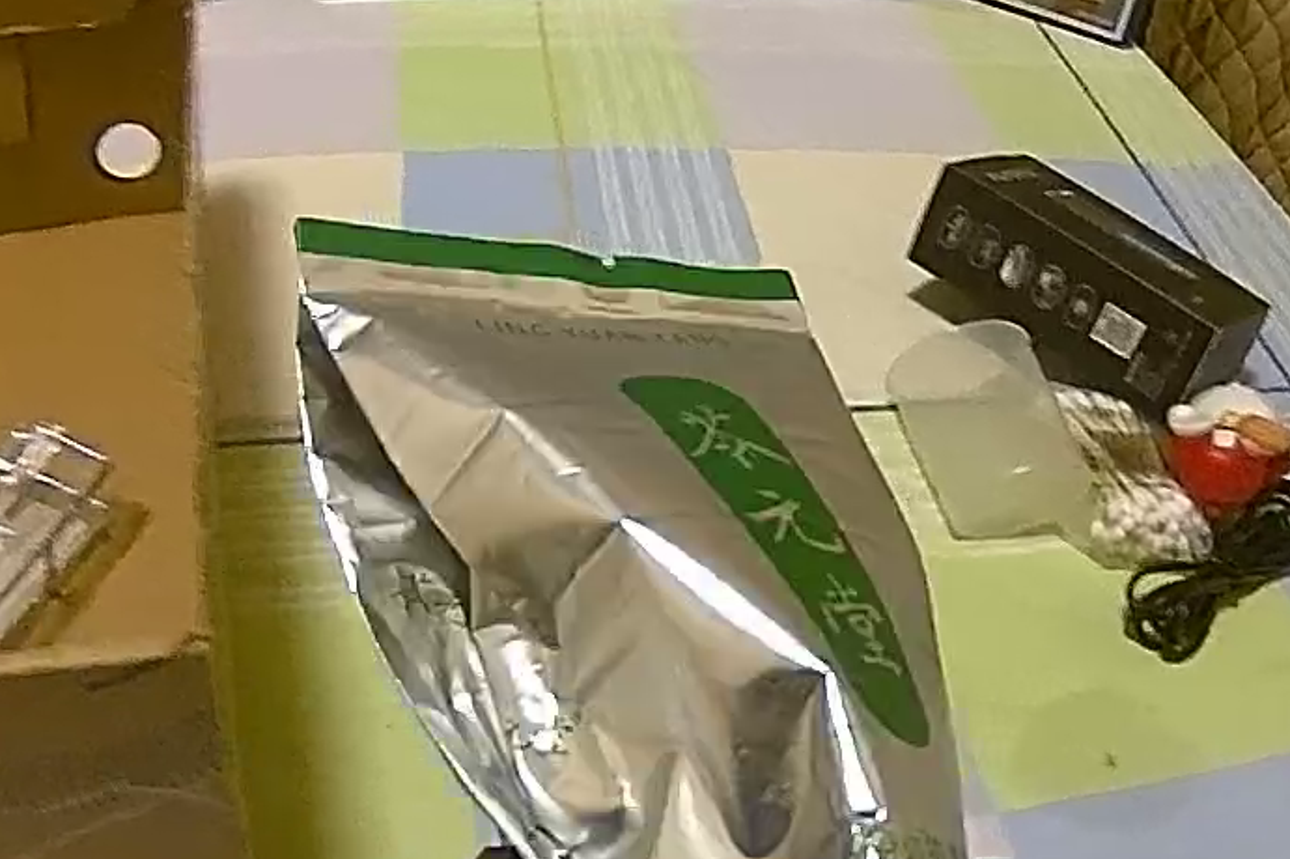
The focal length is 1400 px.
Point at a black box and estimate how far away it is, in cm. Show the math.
Position in the image: (1126, 310)
Endpoints: (933, 198), (1225, 378)
Size in pixels = √((1225 − 933)² + (378 − 198)²) = 343 px
Physical size ≈ 13.3 cm
Distance from the camera = focal length × physical size ÷ size in pixels = 1400 × 13.3 ÷ 343 = 54.3 cm
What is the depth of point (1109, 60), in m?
0.761
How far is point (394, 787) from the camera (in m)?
0.364
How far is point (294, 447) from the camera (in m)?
0.442
